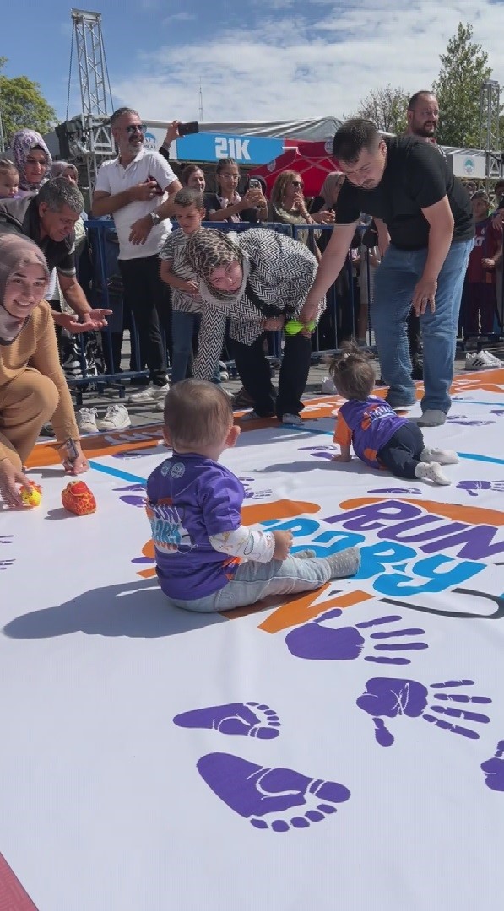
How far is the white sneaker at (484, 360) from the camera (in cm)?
672.7
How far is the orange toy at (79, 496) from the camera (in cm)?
307.4
